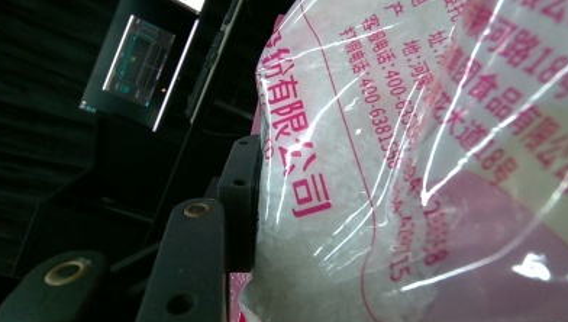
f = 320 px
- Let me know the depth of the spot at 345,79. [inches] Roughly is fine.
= 3
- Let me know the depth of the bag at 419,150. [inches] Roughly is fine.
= 3
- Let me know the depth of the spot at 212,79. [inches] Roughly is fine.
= 44
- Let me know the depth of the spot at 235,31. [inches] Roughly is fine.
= 44
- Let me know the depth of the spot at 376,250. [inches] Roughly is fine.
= 3
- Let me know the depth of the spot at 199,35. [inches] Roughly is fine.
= 62
